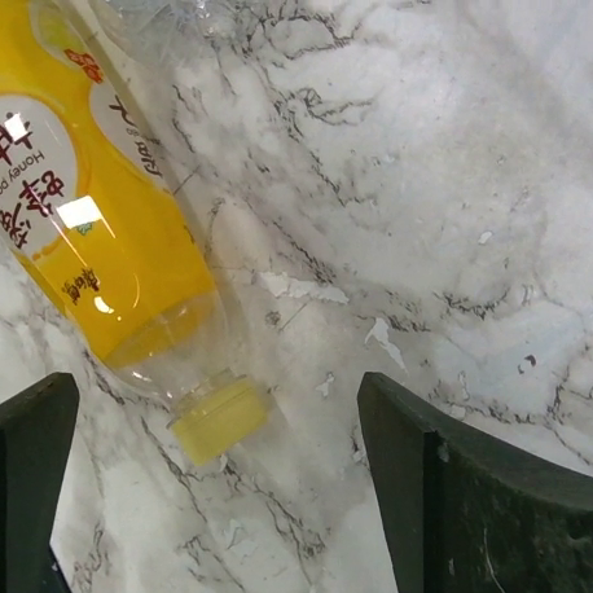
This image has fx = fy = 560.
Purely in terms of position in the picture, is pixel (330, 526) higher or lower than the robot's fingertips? Lower
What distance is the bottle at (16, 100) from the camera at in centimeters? About 18 cm
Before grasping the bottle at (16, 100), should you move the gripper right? Nope
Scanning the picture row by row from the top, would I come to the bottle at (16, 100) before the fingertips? Yep
